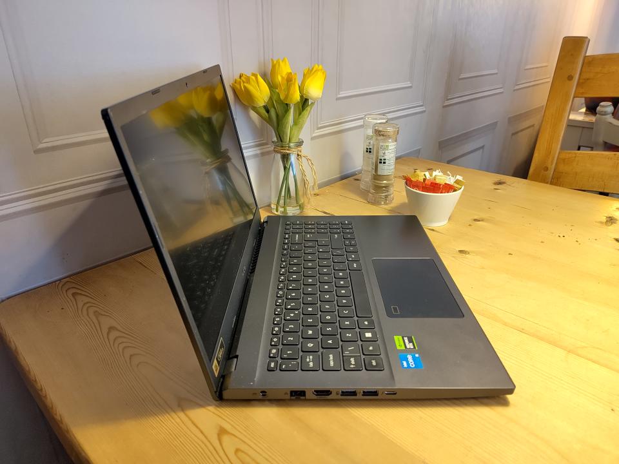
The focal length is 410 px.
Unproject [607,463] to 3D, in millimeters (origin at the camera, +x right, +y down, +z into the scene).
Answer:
(278, 216, 385)

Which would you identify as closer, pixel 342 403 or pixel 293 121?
pixel 342 403

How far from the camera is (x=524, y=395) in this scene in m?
0.46

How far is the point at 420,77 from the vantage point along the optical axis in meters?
1.36

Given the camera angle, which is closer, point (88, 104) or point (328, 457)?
point (328, 457)

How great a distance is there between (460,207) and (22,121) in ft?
2.79

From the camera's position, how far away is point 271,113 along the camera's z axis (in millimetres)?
850

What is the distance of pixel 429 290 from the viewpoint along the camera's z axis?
0.61m

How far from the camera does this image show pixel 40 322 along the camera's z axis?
1.90ft

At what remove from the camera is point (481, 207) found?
960 mm

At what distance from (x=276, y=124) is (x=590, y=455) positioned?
2.36ft

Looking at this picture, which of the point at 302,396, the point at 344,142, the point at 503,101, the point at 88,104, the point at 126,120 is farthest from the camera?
the point at 503,101

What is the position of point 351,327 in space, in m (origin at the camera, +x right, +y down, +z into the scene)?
(0.05, 0.12, 0.52)

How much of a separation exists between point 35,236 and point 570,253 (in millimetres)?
906

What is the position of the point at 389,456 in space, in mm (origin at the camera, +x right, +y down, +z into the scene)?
(76, 213, 391)

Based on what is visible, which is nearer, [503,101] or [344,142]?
[344,142]

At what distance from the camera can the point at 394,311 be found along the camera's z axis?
1.82 feet

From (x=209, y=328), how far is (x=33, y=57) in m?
0.46

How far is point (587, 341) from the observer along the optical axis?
1.76ft

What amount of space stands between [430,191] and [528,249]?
8.8 inches

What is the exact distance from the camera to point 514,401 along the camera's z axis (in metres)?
0.45

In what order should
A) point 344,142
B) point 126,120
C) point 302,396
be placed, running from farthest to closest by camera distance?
point 344,142 > point 302,396 > point 126,120

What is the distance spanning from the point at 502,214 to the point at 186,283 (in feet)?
2.49
